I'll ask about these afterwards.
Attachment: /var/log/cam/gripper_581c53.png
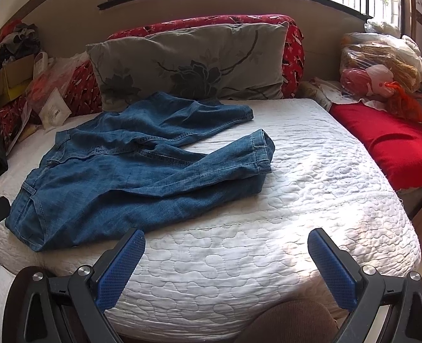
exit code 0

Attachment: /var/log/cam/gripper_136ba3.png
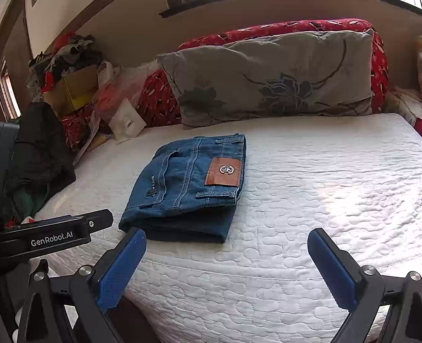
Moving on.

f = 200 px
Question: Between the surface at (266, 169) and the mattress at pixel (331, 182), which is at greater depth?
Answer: surface at (266, 169)

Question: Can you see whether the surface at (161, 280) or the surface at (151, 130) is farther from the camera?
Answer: surface at (151, 130)

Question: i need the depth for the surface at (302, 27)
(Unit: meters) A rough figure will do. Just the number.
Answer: 0.43

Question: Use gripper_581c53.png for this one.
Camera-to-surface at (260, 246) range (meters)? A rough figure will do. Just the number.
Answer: 0.22

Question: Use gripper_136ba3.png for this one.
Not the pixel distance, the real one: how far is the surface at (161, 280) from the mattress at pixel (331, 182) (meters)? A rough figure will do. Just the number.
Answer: 0.32

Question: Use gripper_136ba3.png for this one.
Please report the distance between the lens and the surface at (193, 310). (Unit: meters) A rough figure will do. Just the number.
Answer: 0.21

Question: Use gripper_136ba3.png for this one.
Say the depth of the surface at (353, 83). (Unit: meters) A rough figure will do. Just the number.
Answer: 0.38

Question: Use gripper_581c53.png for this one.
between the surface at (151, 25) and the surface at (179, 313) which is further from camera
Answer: surface at (151, 25)

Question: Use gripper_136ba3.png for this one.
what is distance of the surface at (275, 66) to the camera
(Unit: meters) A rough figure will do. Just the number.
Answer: 0.44

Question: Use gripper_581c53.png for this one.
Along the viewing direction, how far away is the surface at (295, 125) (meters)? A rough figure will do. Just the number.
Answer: 0.43

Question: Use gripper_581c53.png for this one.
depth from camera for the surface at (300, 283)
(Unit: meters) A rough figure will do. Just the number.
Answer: 0.18

